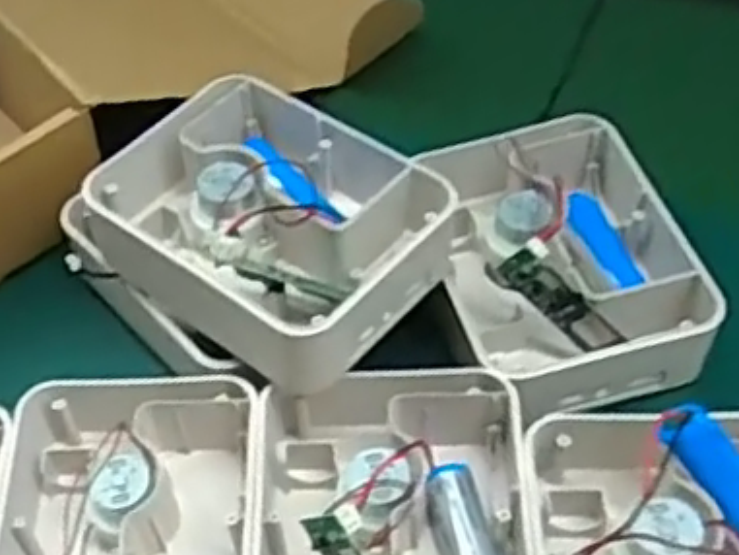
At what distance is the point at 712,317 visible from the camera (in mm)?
454

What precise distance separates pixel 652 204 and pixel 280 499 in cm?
19.9

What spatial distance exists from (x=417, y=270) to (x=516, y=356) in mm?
67

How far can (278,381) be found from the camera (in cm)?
42.9

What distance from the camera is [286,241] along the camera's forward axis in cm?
46.2

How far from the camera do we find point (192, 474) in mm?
454

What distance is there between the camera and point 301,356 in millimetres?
418

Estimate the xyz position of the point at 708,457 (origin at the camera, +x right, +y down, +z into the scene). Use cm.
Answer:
(11.3, 6.1, 39.3)

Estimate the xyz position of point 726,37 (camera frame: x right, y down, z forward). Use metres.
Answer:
(0.195, -0.131, 0.660)

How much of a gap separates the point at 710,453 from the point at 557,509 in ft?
0.205

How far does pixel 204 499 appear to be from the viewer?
0.446 m

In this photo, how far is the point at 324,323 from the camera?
0.407 meters

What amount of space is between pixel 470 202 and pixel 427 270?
0.070 meters

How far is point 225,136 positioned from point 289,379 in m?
0.121

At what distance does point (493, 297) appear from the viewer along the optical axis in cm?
50.1

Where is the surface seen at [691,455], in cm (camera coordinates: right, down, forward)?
(10.8, 6.0, 39.3)

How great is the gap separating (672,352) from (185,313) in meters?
0.194

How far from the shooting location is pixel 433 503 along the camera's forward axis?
1.411 ft
